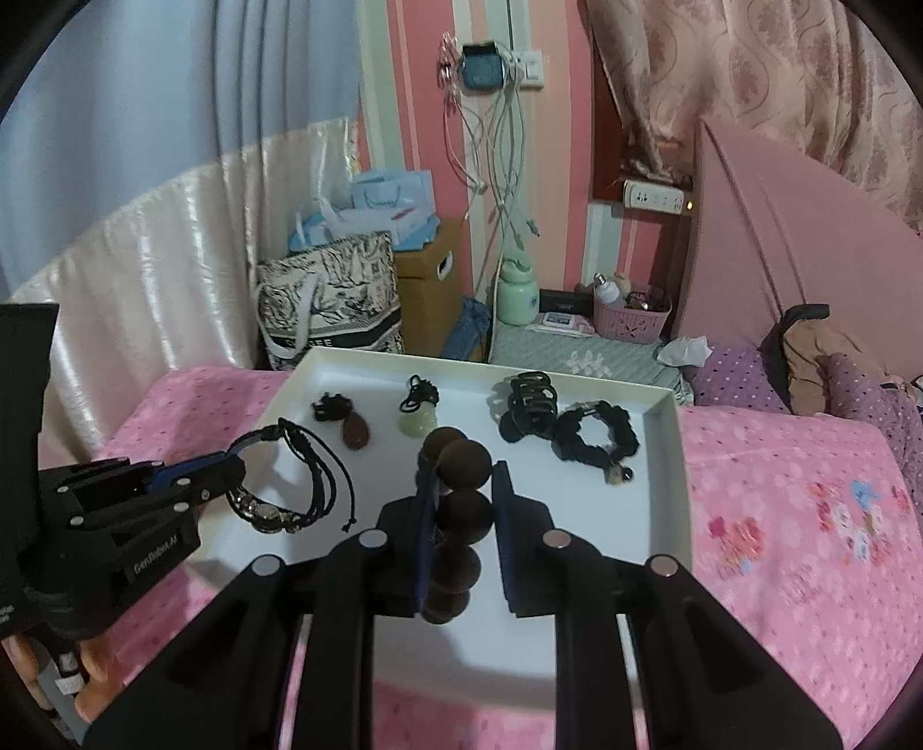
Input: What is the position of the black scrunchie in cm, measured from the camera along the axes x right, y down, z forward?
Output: (10.5, 4.8, 26.7)
